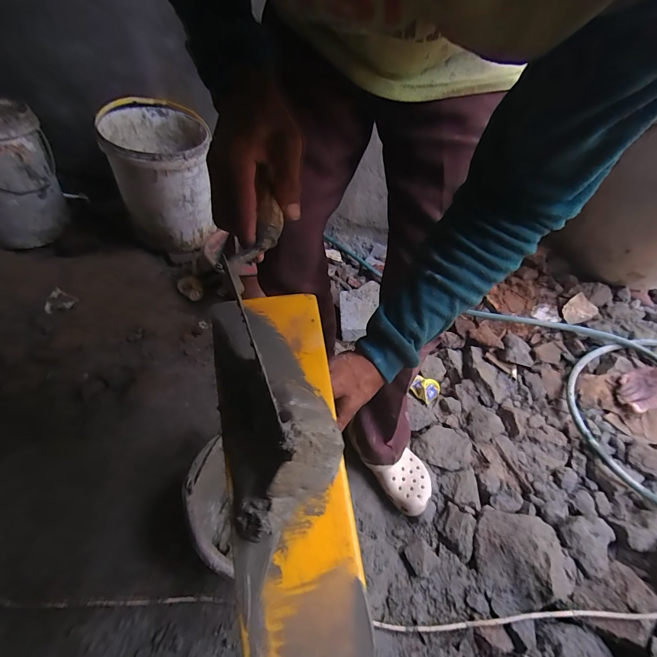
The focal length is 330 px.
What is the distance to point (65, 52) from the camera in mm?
971

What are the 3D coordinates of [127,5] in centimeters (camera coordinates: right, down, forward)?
(-55.2, -88.4, 90.7)

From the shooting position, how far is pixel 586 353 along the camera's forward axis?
974 millimetres

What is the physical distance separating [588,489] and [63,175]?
177.3cm

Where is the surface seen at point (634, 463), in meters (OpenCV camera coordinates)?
(0.746, 0.329, 0.807)

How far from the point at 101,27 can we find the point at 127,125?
0.744 ft

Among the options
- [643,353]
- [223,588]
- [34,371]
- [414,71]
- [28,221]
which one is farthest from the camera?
[28,221]

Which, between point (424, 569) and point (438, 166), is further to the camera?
point (424, 569)

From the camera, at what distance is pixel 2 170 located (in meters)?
0.944

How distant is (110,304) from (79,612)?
78.1 centimetres

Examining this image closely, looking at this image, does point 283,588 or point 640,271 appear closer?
point 283,588

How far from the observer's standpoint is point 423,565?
0.666 m

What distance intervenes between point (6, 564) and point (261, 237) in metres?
0.739

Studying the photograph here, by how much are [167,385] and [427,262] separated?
0.750 m

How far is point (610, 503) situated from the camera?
74.0 centimetres

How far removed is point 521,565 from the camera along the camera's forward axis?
2.120ft

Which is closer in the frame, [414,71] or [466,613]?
[414,71]

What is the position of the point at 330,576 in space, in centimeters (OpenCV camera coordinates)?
(0.2, 16.6, 22.1)

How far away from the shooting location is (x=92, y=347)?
0.927m

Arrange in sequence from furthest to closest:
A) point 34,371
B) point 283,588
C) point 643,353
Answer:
point 643,353 → point 34,371 → point 283,588

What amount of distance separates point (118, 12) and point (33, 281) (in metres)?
0.818

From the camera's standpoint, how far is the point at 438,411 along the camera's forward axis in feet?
3.050

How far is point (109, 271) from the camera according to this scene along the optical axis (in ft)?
3.741
